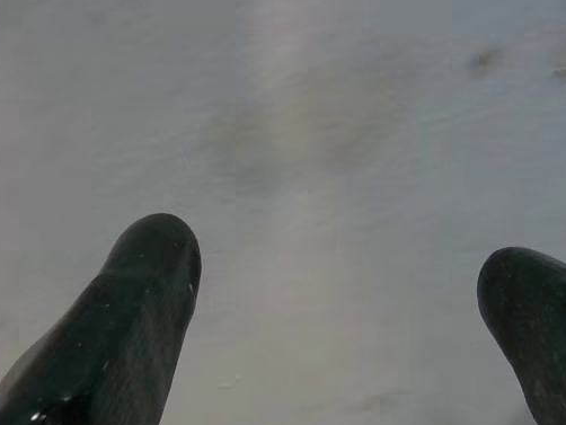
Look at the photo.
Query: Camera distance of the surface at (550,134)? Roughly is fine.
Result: The surface at (550,134) sits about 18 centimetres away.
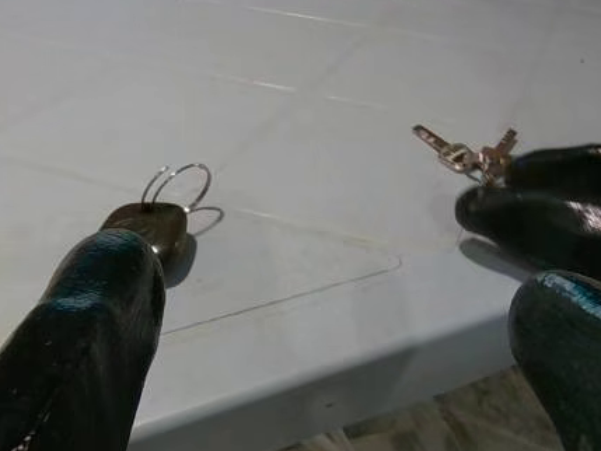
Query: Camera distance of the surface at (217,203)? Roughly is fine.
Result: The surface at (217,203) sits about 24 centimetres away.
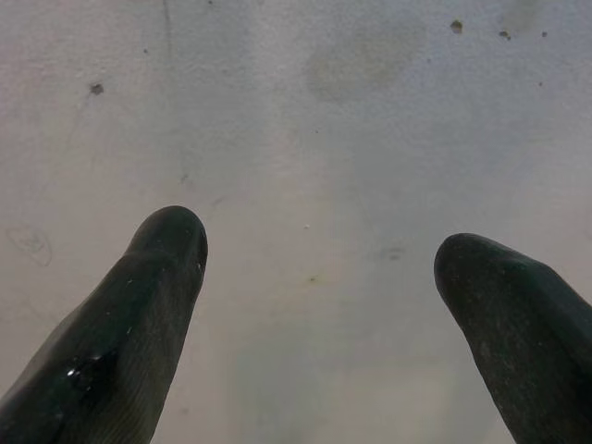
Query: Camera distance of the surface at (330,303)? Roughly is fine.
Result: The surface at (330,303) sits about 36 centimetres away.
